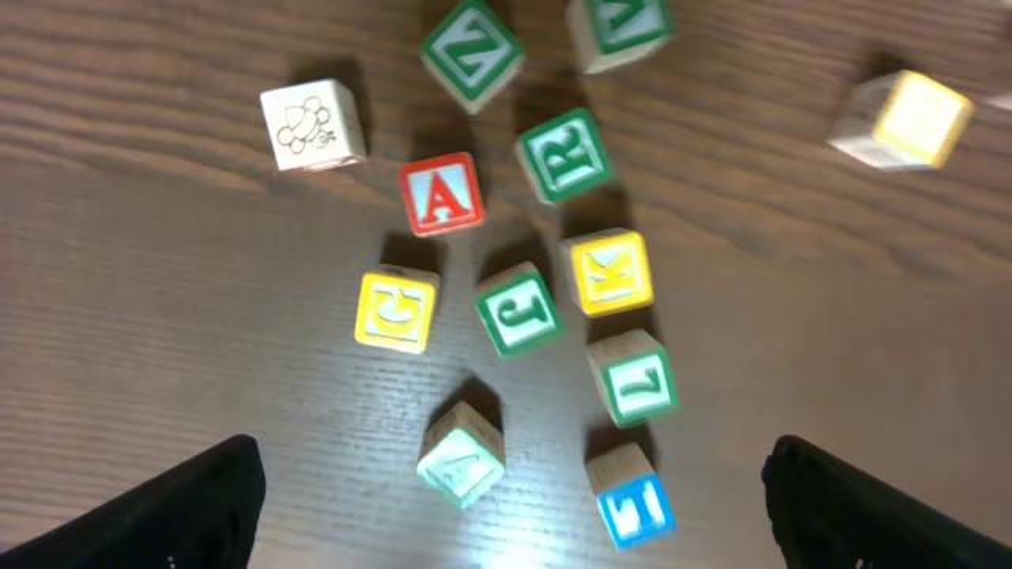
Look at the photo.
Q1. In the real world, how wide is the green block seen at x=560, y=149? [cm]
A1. 3.4 cm

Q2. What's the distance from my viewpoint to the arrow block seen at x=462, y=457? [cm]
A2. 22.7 cm

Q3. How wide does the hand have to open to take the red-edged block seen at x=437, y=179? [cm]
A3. 3.0 cm

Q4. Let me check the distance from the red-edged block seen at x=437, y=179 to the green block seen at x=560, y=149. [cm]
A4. 5.1 cm

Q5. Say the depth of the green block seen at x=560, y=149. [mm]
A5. 207 mm

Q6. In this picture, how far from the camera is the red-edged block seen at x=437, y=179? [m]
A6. 0.206 m

